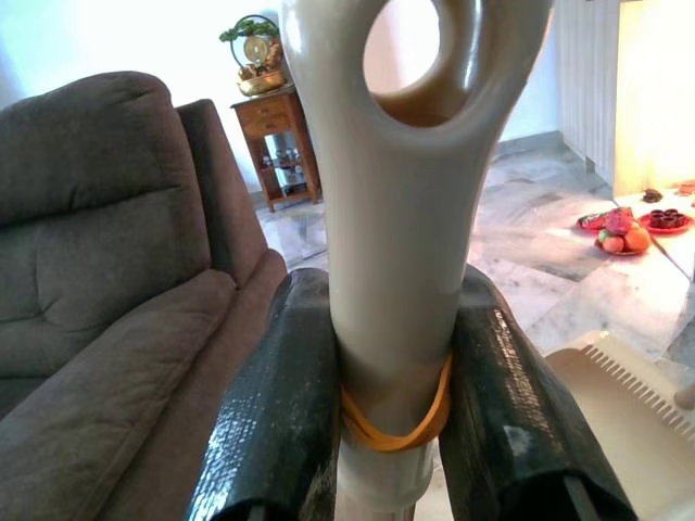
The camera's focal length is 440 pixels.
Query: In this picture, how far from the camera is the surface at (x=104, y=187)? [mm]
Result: 830 millimetres
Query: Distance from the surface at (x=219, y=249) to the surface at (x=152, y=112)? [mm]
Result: 290 millimetres
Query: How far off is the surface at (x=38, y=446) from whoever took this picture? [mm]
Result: 517 millimetres
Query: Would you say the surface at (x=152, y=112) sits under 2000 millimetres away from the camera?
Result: yes
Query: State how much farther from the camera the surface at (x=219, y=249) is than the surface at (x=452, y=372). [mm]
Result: 860 millimetres
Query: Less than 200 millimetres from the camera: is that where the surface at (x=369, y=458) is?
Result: yes
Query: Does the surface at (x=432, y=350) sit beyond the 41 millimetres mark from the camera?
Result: yes
